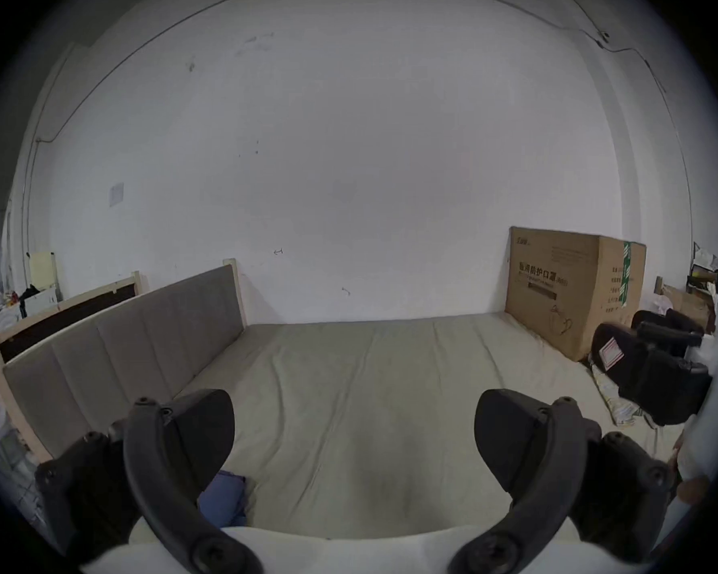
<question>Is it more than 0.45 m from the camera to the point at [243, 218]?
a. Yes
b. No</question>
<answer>a. Yes</answer>
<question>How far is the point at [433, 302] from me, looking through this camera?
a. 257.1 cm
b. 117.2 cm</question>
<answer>b. 117.2 cm</answer>
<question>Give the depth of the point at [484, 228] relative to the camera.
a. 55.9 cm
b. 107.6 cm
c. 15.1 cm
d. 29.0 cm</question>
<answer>b. 107.6 cm</answer>
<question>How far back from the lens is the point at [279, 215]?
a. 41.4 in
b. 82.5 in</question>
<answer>a. 41.4 in</answer>
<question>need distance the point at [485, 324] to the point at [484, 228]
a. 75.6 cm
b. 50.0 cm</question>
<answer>b. 50.0 cm</answer>
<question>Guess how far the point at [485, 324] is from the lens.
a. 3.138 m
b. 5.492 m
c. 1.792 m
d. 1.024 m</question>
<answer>d. 1.024 m</answer>
